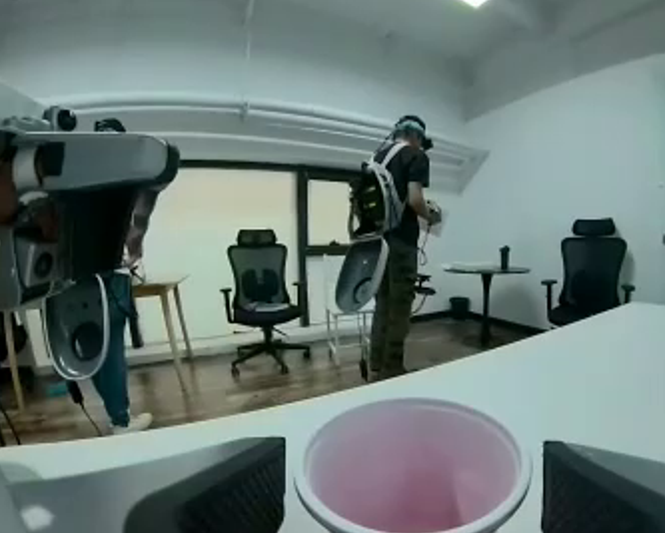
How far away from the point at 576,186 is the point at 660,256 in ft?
3.23

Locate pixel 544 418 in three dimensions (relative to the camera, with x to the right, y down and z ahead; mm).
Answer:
(193, 143, 216)

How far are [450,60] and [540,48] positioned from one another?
123.9cm

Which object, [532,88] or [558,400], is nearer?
[558,400]

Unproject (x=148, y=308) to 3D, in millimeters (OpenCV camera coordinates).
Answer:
(-1773, 357, 2853)

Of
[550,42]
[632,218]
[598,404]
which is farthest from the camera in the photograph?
[550,42]

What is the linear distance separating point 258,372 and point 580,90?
3.75 metres

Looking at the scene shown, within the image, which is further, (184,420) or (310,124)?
(310,124)

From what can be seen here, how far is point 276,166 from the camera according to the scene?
10.967ft

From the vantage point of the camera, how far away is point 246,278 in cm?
284.8

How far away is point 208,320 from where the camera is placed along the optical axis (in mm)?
3154

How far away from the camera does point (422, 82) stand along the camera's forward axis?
3.34 m

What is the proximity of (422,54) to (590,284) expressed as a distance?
328.6cm

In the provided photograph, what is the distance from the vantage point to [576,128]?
210.2 cm

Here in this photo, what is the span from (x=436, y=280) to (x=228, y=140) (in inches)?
108.12

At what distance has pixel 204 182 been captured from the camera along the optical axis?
3135 millimetres

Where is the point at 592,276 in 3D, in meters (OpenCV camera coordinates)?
(1.993, 0.027, 1.814)

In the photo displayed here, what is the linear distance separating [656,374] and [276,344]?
256.8cm

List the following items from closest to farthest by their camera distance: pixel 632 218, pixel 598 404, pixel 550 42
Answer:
pixel 598 404 < pixel 632 218 < pixel 550 42

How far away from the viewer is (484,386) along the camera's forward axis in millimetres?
301

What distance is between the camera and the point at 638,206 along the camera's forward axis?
1.60 metres

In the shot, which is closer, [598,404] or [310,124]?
[598,404]

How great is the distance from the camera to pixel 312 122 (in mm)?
2682
